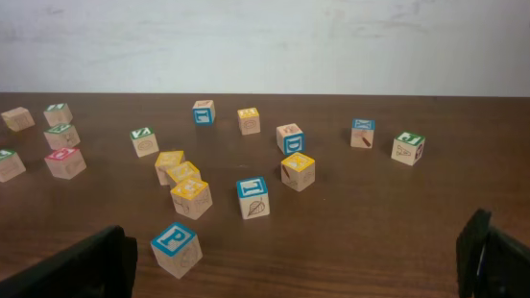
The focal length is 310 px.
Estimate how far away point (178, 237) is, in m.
0.28
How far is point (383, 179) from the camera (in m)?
0.38
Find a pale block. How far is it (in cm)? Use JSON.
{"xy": [175, 246], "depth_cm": 27.0}
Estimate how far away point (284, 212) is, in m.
0.34
